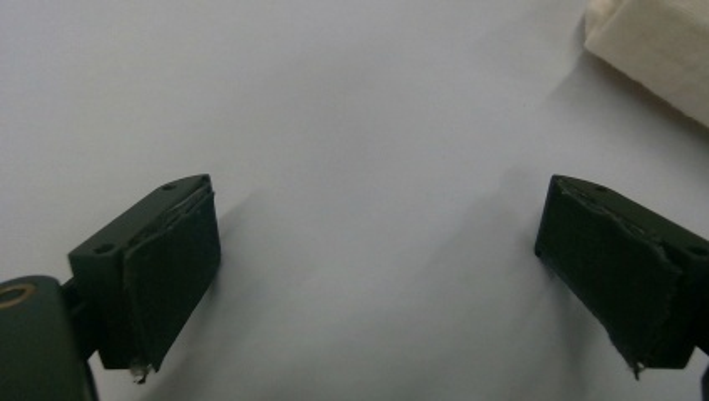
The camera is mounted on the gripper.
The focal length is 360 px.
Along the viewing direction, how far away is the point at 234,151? 111 mm
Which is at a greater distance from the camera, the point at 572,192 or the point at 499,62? the point at 499,62
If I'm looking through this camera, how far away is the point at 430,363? 86 mm
